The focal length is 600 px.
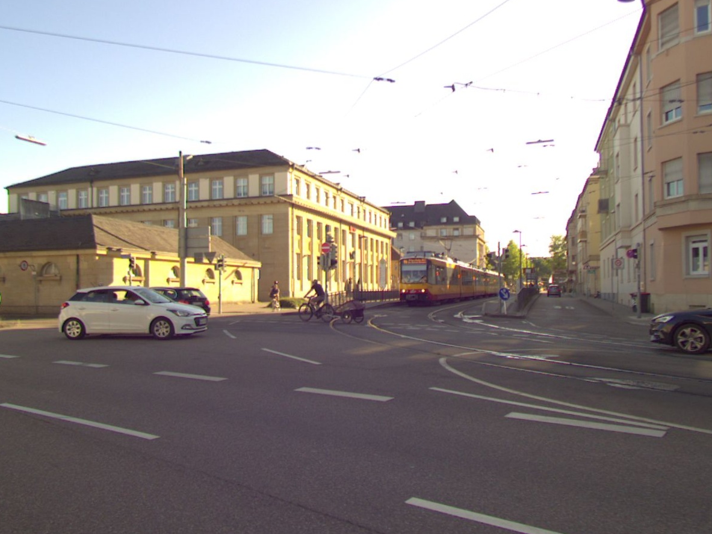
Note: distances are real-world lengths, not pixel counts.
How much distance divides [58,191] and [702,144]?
63.8 m

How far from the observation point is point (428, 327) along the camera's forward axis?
20.3 metres

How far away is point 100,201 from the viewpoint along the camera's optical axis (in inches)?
2593

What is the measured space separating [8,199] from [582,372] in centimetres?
7542

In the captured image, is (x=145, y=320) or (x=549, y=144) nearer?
(x=145, y=320)

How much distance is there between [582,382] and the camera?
8526mm

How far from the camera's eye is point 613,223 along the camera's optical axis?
4928cm

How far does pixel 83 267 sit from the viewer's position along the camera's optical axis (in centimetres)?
3359

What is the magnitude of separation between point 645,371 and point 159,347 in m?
10.3

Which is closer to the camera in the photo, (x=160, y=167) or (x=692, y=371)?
(x=692, y=371)

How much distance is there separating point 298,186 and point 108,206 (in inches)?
851

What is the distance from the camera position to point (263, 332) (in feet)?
60.1

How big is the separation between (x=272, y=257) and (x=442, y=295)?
23.6 meters

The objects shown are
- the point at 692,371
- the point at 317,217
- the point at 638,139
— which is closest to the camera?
the point at 692,371

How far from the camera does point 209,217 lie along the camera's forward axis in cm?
6111

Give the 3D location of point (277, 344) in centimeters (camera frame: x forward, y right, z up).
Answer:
(1471, -193, -184)

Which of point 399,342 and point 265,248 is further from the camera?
point 265,248

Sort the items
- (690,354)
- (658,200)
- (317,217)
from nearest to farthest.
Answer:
(690,354) → (658,200) → (317,217)

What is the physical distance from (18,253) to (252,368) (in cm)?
3054

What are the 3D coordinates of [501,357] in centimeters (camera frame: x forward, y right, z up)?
(1170, 279, -170)

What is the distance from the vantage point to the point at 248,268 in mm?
50728

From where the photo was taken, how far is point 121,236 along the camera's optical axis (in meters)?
37.5

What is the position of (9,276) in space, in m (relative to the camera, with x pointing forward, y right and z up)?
(35.17, -20.68, -0.57)
